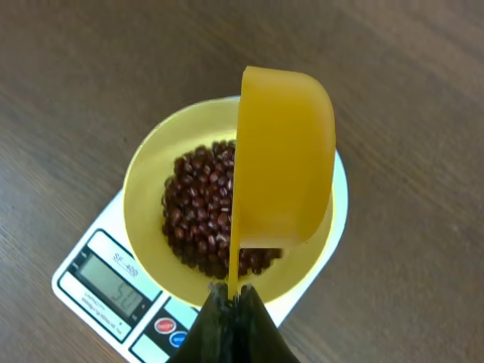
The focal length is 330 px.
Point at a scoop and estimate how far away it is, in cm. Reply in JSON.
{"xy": [284, 156], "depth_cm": 10.0}
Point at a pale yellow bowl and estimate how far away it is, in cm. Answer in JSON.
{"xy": [202, 124], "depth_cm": 20.8}
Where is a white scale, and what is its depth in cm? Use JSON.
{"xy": [105, 287], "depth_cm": 24.0}
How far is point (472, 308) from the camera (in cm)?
25.1
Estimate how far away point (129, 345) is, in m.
0.235
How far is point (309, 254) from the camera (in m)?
0.188
